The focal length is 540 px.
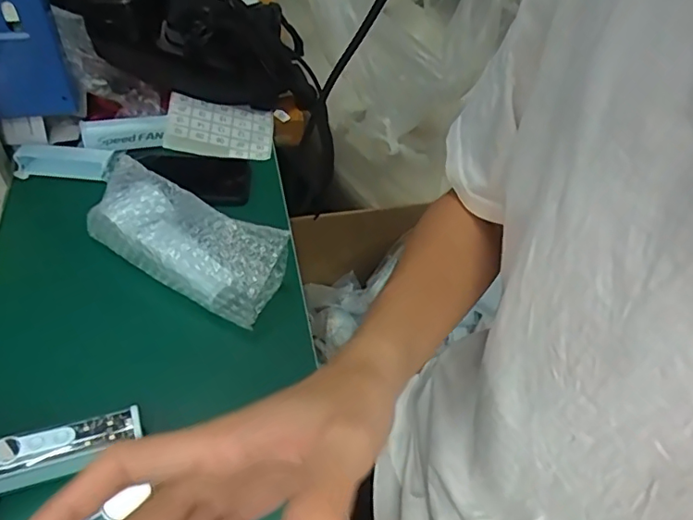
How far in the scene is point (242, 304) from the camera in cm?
47.2

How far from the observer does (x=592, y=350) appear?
25.9 centimetres

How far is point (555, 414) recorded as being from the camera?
293 millimetres

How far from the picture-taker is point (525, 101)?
0.319m

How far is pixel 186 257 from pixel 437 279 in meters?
0.235

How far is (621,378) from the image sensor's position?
0.244m

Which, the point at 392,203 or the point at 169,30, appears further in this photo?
the point at 392,203

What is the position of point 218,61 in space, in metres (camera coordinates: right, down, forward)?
(-0.153, -0.238, 0.642)

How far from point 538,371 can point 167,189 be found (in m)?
0.384

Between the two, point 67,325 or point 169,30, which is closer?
point 67,325

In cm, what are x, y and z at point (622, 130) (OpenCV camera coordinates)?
(12.2, -5.7, 23.7)

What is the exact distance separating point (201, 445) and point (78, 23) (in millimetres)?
506

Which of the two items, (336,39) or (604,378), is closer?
(604,378)

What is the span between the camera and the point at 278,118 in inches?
27.62

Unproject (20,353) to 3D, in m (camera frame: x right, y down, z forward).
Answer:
(-0.319, 0.092, 0.524)

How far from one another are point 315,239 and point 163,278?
53.9 centimetres

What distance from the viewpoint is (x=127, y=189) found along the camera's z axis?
1.682ft

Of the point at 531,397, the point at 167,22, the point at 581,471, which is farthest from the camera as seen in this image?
the point at 167,22

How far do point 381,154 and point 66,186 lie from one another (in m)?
0.772

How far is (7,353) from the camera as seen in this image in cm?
51.4

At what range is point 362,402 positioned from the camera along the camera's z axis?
0.227m

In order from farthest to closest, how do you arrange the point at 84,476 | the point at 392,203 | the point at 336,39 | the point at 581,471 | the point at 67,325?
the point at 392,203, the point at 336,39, the point at 67,325, the point at 581,471, the point at 84,476

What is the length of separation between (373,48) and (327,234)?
349 millimetres
